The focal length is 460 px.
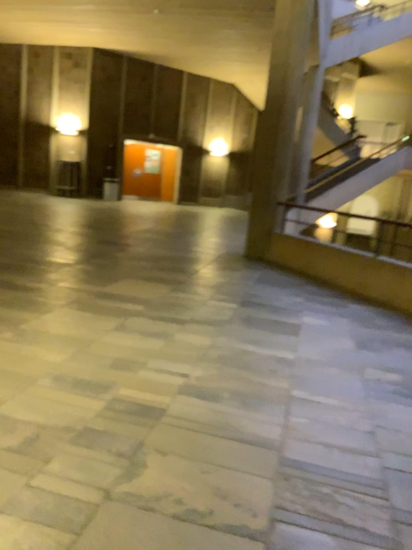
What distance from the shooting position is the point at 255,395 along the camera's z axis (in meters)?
2.56

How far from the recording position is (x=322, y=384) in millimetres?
2777

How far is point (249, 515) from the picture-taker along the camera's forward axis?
164cm

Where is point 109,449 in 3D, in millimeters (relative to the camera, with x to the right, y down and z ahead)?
(-406, 763, 1956)

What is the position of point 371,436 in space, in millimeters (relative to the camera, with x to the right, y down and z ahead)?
(814, 818, 2260)

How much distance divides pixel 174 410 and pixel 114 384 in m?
0.41

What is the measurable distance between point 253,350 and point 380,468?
1.31 metres

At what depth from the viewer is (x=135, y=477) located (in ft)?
5.89

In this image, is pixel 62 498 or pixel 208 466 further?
pixel 208 466

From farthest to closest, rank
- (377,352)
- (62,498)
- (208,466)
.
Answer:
(377,352) > (208,466) > (62,498)

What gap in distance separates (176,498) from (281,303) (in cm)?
294

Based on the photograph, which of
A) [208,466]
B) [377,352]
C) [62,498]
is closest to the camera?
[62,498]

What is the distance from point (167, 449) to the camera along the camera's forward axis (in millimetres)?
1989

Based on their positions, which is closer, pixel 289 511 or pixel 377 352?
pixel 289 511

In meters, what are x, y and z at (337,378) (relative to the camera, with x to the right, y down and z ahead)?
(0.83, 0.68, 2.89)

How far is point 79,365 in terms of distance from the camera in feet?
8.98

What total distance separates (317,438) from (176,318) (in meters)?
1.78

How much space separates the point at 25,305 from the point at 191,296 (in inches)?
57.6

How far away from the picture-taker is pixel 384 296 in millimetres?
4996

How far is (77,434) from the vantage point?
2.04 metres

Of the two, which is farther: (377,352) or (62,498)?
(377,352)

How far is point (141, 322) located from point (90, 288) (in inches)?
40.5

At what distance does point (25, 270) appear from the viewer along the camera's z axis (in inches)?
188
